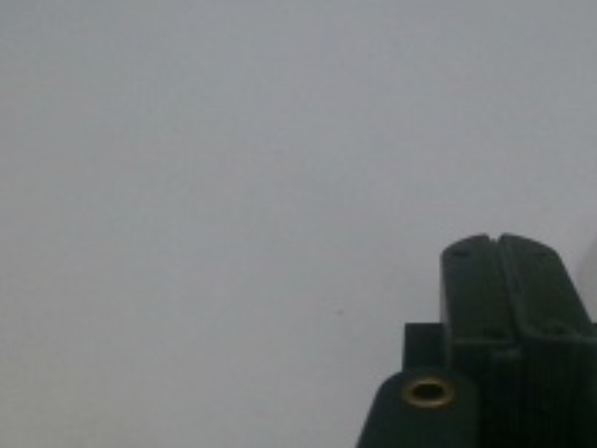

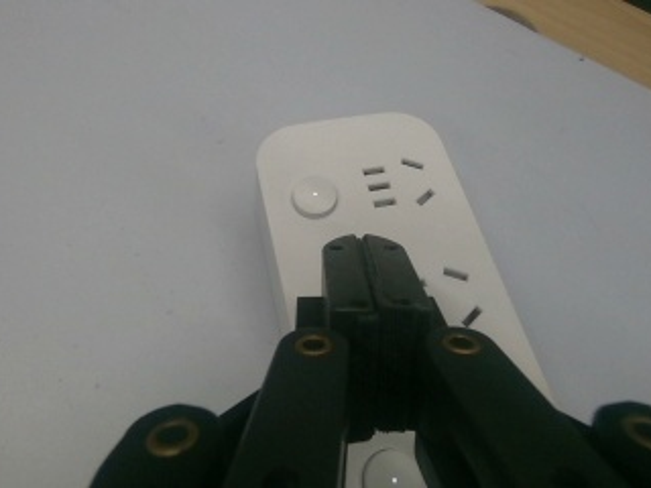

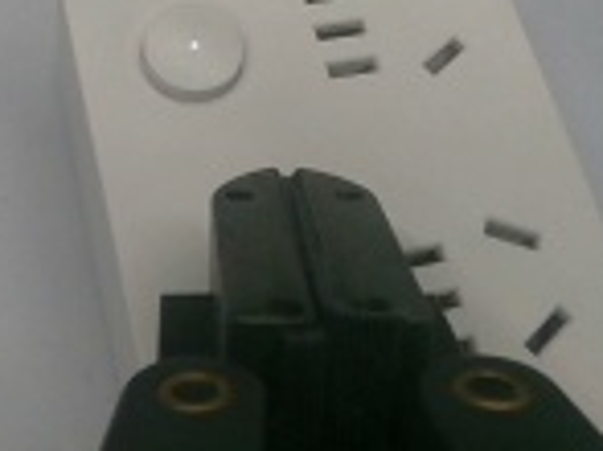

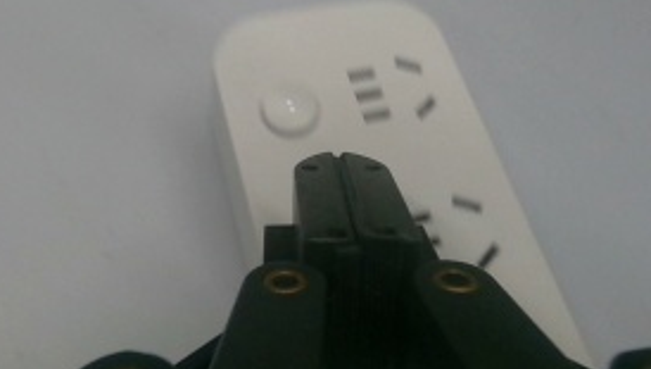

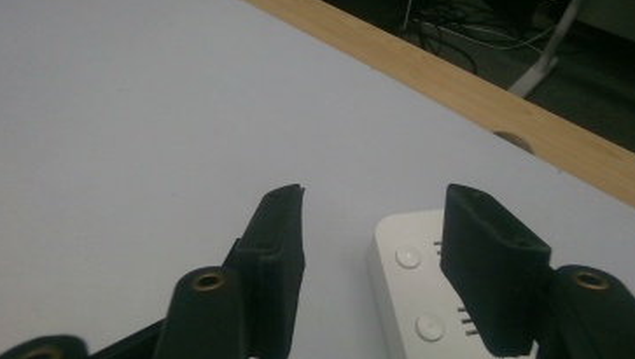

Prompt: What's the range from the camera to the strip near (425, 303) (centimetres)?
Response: In this image, the depth of the strip near (425, 303) is roughly 20.3 centimeters.

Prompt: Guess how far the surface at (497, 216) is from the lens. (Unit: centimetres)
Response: The surface at (497, 216) has a depth from the camera of 8.1 centimeters.

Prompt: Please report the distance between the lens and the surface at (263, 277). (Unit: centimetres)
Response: The picture puts the surface at (263, 277) at a depth of 7.0 centimeters.

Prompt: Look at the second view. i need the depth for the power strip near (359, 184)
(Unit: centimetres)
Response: The distance from the camera to the power strip near (359, 184) is 14.7 centimeters.

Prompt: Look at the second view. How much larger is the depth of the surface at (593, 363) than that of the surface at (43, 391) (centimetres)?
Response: The surface at (593, 363) is more remote from the camera than the surface at (43, 391) by 2.7 centimeters.

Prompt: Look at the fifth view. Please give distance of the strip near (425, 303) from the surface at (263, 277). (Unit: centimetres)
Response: The Euclidean distance from the strip near (425, 303) to the surface at (263, 277) measures 15.9 centimeters.

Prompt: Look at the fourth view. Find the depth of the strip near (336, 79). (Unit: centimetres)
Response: The z-distance from the camera to the strip near (336, 79) is 13.7 centimeters.

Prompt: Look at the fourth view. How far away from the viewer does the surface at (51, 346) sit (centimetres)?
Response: The picture puts the surface at (51, 346) at a depth of 12.8 centimeters.

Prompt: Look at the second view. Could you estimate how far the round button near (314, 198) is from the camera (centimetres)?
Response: From the lens, the round button near (314, 198) is about 14.1 centimeters away.

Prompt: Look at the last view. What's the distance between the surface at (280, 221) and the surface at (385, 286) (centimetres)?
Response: Straight-line distance, the surface at (280, 221) to the surface at (385, 286): 15.0 centimeters.

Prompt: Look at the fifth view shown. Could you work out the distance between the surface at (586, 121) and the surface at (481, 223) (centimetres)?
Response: The real-world distance between the surface at (586, 121) and the surface at (481, 223) is approximately 161.2 centimeters.

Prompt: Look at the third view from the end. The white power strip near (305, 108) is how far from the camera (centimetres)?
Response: The estimated depth of the white power strip near (305, 108) from the camera is 12.4 centimeters.

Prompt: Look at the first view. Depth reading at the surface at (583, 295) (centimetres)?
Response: Relative to the camera, the surface at (583, 295) sits at a depth of 23.4 centimeters.

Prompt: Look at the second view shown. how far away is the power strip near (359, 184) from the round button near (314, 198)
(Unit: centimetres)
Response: Going straight from the round button near (314, 198) to the power strip near (359, 184) covers 1.7 centimeters.

